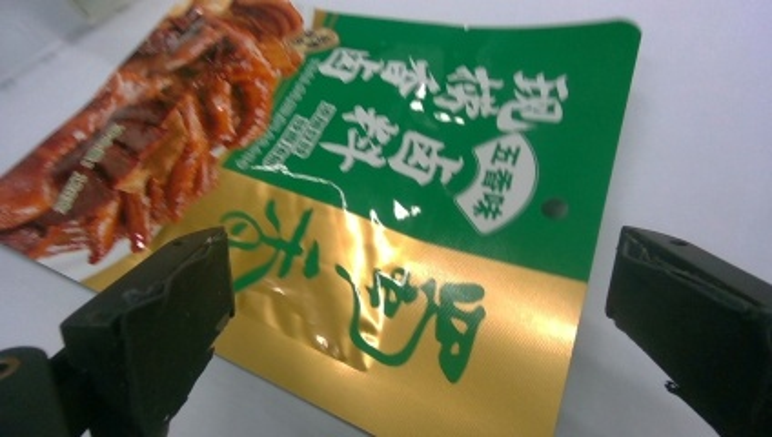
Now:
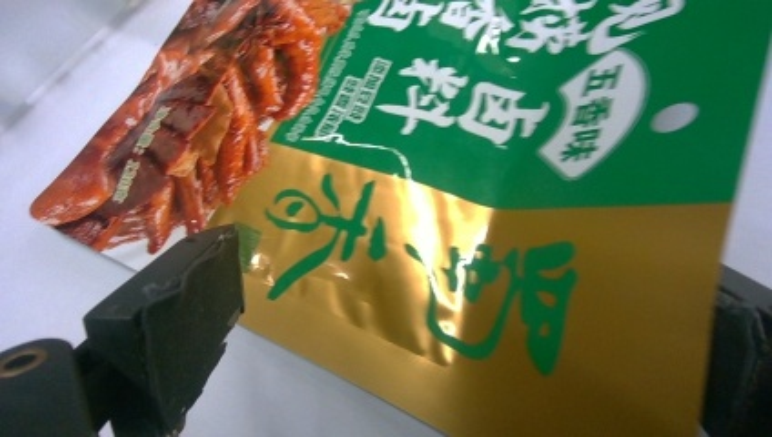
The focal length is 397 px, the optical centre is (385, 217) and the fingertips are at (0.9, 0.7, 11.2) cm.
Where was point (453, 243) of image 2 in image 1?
[377, 265]
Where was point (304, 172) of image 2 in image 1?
[251, 196]
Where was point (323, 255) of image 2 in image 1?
[262, 272]
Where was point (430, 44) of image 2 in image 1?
[370, 95]
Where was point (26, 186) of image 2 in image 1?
out of view
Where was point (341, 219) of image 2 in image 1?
[281, 240]
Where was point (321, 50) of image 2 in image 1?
[275, 90]
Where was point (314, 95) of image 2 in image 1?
[265, 129]
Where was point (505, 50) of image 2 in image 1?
[431, 106]
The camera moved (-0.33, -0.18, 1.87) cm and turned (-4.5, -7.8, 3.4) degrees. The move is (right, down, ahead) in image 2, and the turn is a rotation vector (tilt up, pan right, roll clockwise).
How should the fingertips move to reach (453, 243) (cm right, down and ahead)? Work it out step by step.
In image 1: (377, 265)
Lens distortion: small
Corrected for the turn = (377, 265) rotated by (4.5, 7.8, -3.4) degrees = (433, 233)
Disparity in x = 433 − 453 = -20 px
Pixels from centre = 433 − 385 = 48 px
Depth = (focal length × move right − pixels from centre × move ahead) ÷ disparity = (397 × (-0.33) − 48 × 1.87) ÷ (-20) = (-131.01 − 89.76) ÷ (-20) = -220.77 ÷ (-20) = 11.0 cm
Right of the camera = (x − centre x) × depth ÷ focal length = (453 − 385) × 11.0 ÷ 397 = 1.9 cm
Down from the camera = (y − centre y) × depth ÷ focal length = (243 − 217) × 11.0 ÷ 397 = 0.7 cm
Offset = (right, down, depth) − fingertips = (1.9, 0.7, 11.0) − (0.9, 0.7, 11.2) = (1.0, 0.0, -0.2) cm
Between the fingers? yes
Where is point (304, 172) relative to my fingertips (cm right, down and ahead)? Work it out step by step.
In image 1: (251, 196)
Lens distortion: small
Corrected for the turn = (251, 196) rotated by (4.5, 7.8, -3.4) degrees = (306, 172)
Disparity in x = 306 − 304 = 2 px, too small to triangulate
Depth by eye ≈ 13.1 cm
Right of the camera = (x − centre x) × depth ÷ focal length = (304 − 385) × 13.1 ÷ 397 = -2.7 cm
Down from the camera = (y − centre y) × depth ÷ focal length = (172 − 217) × 13.1 ÷ 397 = -1.5 cm
Offset = (right, down, depth) − fingertips = (-2.7, -1.5, 13.1) − (0.9, 0.7, 11.2) = (-3.6, -2.2, 1.9) cm
Between the fingers? no
